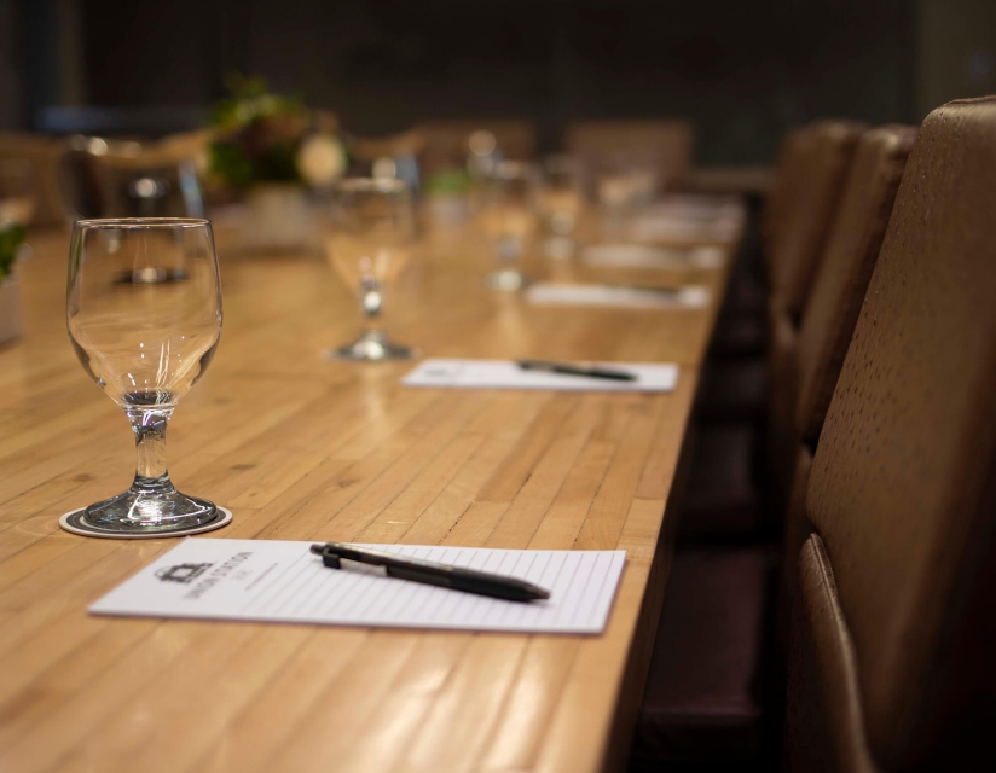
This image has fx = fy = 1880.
If you measured the round glass coaster at <91, 530> with a tape, what would you get along its longest side?
=> 8.6 cm.
If you measured the stemmed water glass at <144, 350> with a tape, what would you get along its longest side?
=> 15.5 cm.
If you measured the white lined notepad at <365, 590> with a tape, what would you get along its longest side?
=> 23.4 cm.
Find which of the brown leather chair at <837, 311> and the white lined notepad at <365, 590> lies farther from the camera.
=> The brown leather chair.
Width across the black ballpoint pen at <432, 571>, please.
=> 0.9 cm.
Judging by the image, how wide do you think the stemmed water glass at <144, 350> is?
=> 6.9 cm.
How far off is the black ballpoint pen at <432, 571> from whoever took this picture?
=> 84.9 cm.
